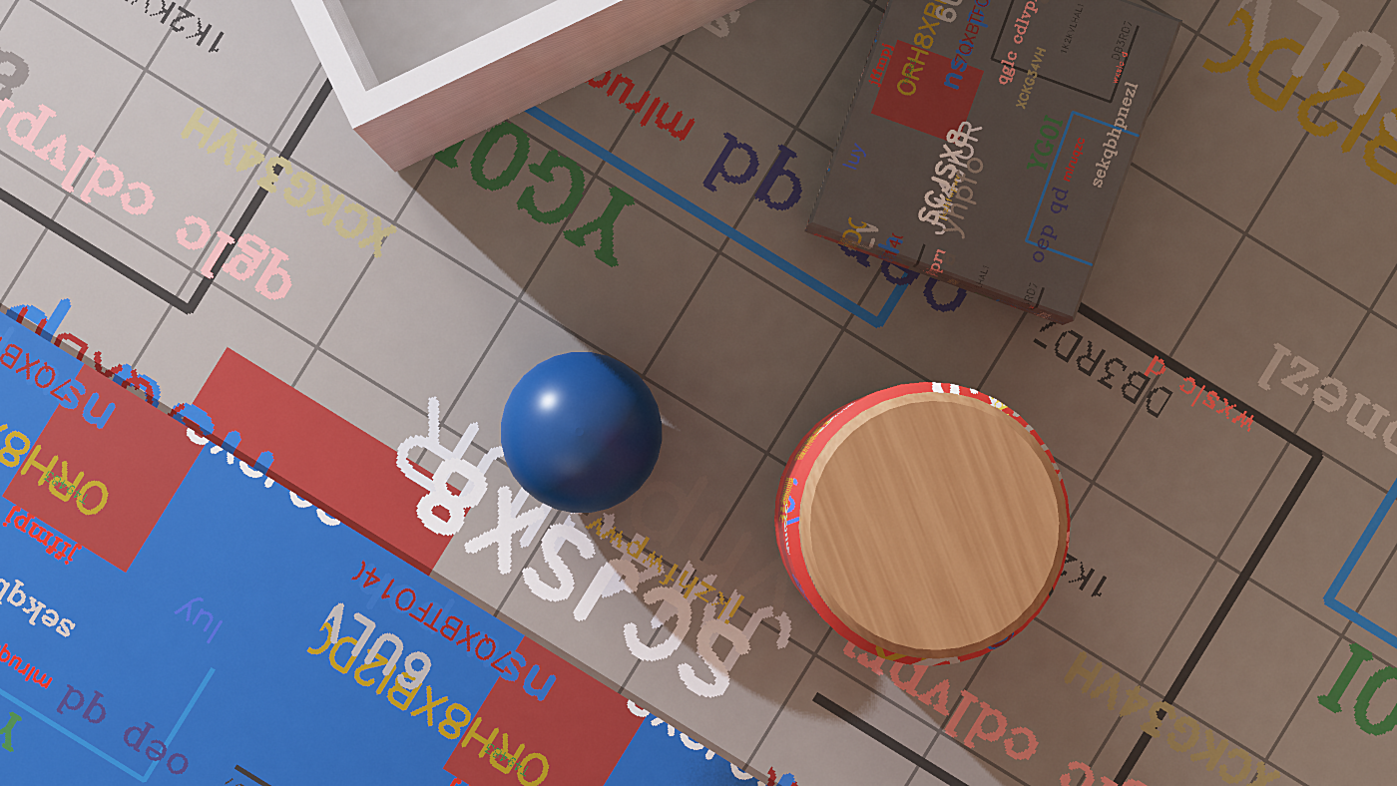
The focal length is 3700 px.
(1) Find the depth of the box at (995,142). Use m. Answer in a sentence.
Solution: I'd estimate 0.903m.
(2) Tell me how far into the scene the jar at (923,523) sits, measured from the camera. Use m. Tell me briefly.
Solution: Looks like 0.796m.
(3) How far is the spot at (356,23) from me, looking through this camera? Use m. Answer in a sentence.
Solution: Its depth is about 0.928m.
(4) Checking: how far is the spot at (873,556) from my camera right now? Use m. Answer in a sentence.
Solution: The spot at (873,556) sits about 0.795m away.
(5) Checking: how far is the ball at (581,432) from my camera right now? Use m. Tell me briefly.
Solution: 0.890m or so.
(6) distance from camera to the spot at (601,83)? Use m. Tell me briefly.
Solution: About 0.932m from the camera.
